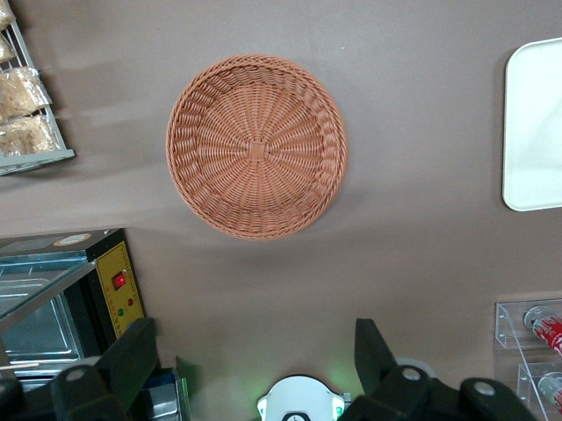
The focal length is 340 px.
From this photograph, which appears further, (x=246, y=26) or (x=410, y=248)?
(x=410, y=248)

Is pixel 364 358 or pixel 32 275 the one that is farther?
pixel 32 275

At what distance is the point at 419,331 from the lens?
674 millimetres

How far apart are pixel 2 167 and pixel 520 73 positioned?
81.5 cm

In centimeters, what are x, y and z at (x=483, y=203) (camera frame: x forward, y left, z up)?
(59.3, -35.0, 2.1)

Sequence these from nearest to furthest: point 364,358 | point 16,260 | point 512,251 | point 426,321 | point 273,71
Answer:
point 364,358 < point 273,71 < point 16,260 < point 512,251 < point 426,321

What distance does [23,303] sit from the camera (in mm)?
422

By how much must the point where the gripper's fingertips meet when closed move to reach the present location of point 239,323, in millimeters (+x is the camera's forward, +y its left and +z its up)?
(539, 79, -171)

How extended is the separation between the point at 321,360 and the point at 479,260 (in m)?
0.369

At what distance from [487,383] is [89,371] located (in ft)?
0.395

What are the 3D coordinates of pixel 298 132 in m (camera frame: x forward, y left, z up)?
(0.569, -0.024, 0.139)

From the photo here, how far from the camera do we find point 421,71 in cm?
54.1

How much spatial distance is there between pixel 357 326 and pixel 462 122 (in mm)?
531

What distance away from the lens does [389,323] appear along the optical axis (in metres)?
0.674

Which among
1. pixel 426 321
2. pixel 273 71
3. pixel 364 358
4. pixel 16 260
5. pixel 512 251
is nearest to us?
pixel 364 358

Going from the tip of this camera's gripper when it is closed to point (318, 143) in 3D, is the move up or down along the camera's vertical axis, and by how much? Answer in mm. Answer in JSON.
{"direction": "up", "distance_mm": 173}

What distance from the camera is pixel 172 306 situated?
705 millimetres

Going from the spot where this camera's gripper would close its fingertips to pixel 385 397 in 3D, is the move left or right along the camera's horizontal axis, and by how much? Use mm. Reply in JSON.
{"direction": "right", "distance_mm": 40}

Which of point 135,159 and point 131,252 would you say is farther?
point 131,252

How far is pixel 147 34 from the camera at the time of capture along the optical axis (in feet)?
1.834

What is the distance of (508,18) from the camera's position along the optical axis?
1.677 feet

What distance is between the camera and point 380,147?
58.0 centimetres

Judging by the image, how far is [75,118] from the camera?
24.00 inches

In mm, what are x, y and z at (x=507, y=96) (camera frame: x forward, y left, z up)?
(539, -356, 190)

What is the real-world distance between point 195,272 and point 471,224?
0.526m

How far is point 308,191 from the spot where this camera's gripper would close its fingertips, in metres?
0.440

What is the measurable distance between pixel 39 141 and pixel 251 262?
426 millimetres
